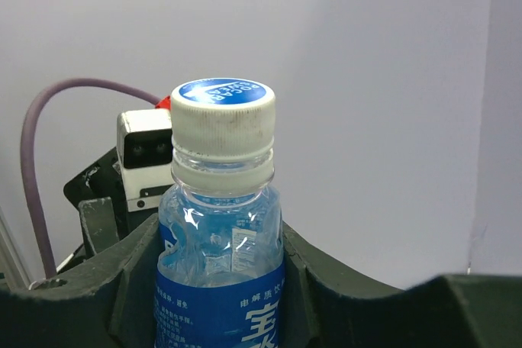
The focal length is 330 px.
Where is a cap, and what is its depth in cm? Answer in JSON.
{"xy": [222, 112], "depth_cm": 8.4}
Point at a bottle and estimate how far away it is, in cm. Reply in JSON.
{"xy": [220, 276], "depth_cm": 9.6}
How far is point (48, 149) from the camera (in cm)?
59.9
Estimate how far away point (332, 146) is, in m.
0.68
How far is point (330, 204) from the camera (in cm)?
72.9
